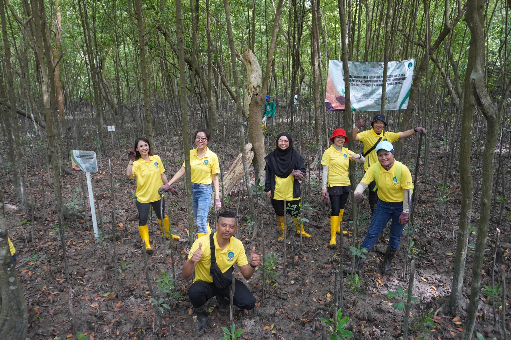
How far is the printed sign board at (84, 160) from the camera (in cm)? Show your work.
Opposite edges: (71, 159), (96, 159)
True span ≈ 29.3 cm
Apparent span = 96 - 71 = 25 px
Focal length ≈ 290 px
Depth = focal length · true span / apparent span = 290 · 29.3 / 25 = 339.9 cm
